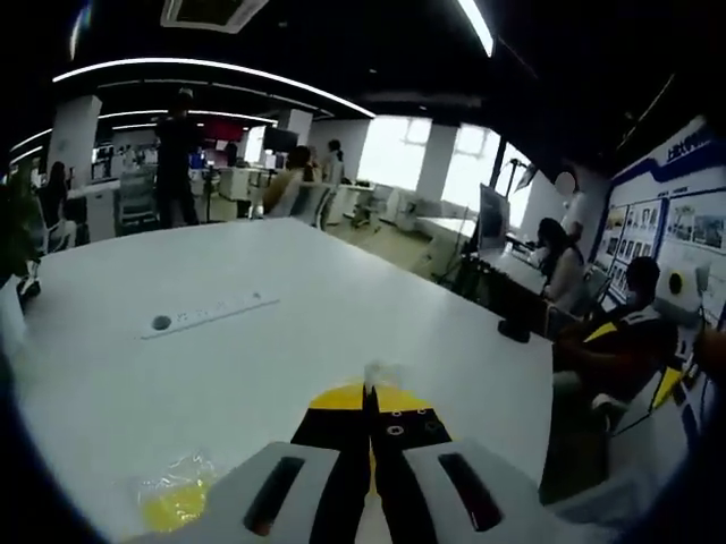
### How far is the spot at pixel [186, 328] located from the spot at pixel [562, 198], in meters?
Around 4.97 meters.

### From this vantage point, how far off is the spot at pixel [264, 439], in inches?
Around 8 inches.

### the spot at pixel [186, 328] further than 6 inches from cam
Yep.

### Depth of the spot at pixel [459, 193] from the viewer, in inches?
Around 173 inches.

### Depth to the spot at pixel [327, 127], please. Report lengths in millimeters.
Around 5894 millimeters.

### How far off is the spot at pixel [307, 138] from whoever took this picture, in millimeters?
Around 6290 millimeters.

